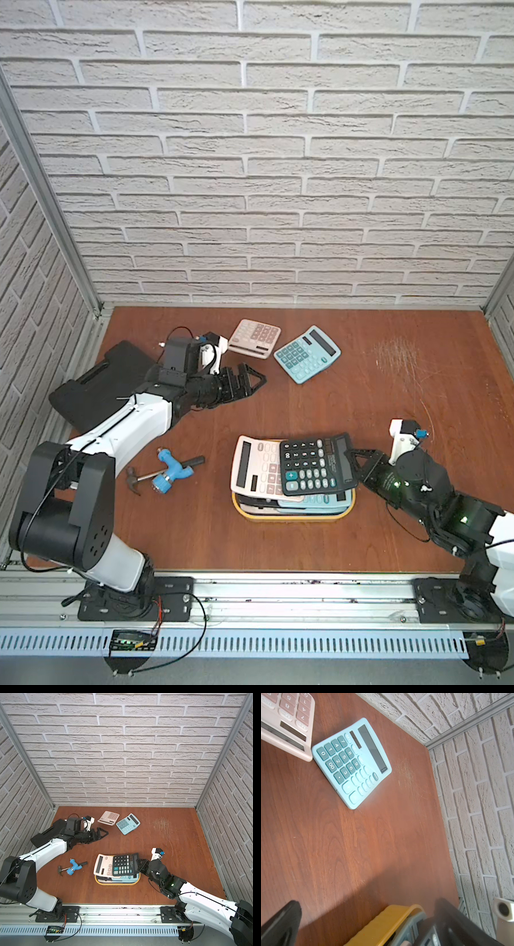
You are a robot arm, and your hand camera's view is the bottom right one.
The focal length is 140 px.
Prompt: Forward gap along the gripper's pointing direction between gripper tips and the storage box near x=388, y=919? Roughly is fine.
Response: 8 centimeters

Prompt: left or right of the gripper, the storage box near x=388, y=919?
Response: right

